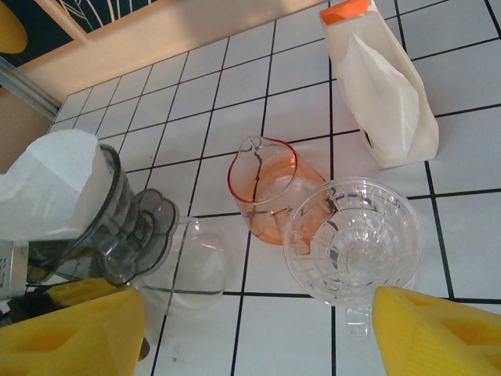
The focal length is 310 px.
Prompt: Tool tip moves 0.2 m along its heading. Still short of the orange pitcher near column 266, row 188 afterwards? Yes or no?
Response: Yes

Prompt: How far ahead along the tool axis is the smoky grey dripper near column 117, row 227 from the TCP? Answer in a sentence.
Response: The smoky grey dripper near column 117, row 227 is 0.143 m ahead.

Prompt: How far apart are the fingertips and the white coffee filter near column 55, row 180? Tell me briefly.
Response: Looks like 0.194 m.

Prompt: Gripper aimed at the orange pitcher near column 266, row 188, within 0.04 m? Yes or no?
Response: No

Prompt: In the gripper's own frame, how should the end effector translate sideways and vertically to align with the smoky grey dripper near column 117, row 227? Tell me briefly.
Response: The gripper should go 0.110 m left and 0.066 m down.

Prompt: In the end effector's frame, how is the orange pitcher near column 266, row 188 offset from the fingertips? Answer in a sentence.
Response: It's 0.018 m right, 0.100 m down and 0.287 m forward in the gripper's frame.

